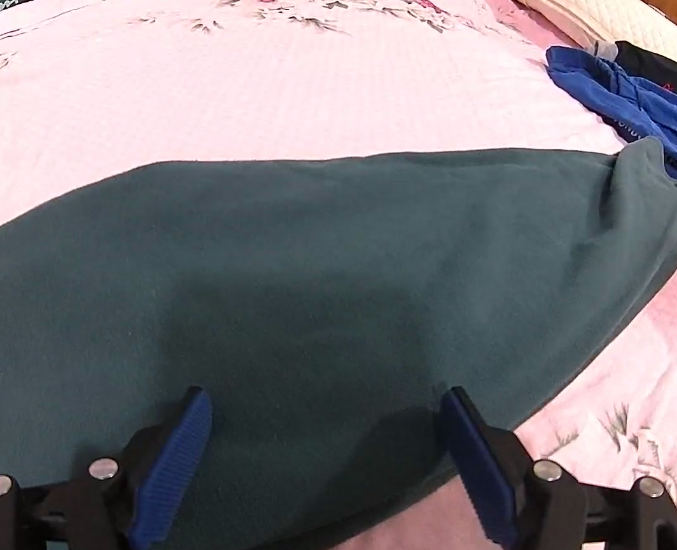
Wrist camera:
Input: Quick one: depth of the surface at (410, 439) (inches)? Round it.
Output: 5 in
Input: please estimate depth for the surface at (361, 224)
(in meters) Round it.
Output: 0.17 m
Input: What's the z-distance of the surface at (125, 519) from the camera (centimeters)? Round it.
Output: 6 cm
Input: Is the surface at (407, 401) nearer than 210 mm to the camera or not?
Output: yes
